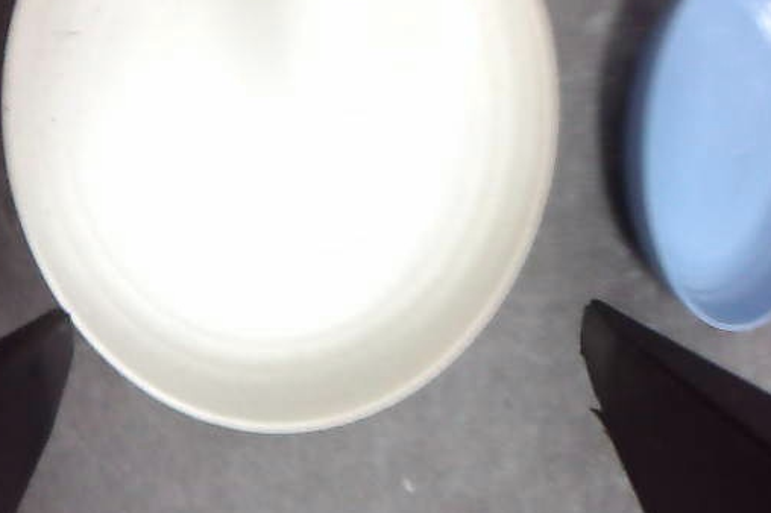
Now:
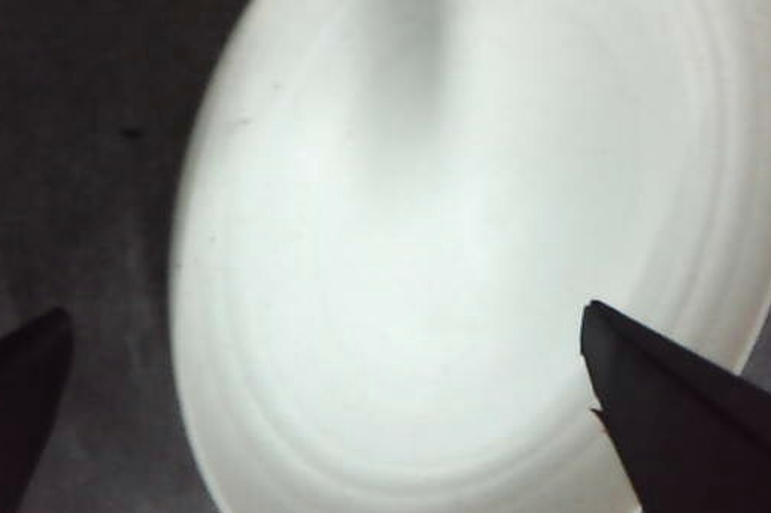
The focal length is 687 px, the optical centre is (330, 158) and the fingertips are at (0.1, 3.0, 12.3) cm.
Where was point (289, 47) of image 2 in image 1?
out of view
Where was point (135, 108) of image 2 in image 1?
out of view
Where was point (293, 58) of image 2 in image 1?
out of view
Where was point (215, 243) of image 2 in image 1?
[57, 123]
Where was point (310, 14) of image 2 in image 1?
out of view
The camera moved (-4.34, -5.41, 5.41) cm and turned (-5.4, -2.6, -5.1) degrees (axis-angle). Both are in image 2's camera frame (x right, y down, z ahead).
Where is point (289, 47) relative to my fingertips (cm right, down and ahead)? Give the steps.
In image 1: out of view, so can't triangulate
Estimated depth ≈ 14.7 cm
Right of the camera = (x − centre x) × depth / focal length = (289 − 330) × 14.7 / 687 = -0.9 cm
Down from the camera = (y − centre y) × depth / focal length = (47 − 158) × 14.7 / 687 = -2.4 cm
Offset = (right, down, depth) − fingertips = (-0.9, -2.4, 14.7) − (0.1, 3.0, 12.3) = (-1.0, -5.4, 2.4) cm
Between the fingers? no
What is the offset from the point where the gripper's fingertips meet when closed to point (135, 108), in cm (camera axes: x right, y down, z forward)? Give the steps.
In image 1: out of view, so can't triangulate
Estimated depth ≈ 14.1 cm
Right of the camera = (x − centre x) × depth / focal length = (135 − 330) × 14.1 / 687 = -4.0 cm
Down from the camera = (y − centre y) × depth / focal length = (108 − 158) × 14.1 / 687 = -1.0 cm
Offset = (right, down, depth) − fingertips = (-4.0, -1.0, 14.1) − (0.1, 3.0, 12.3) = (-4.1, -4.0, 1.8) cm
Between the fingers? no
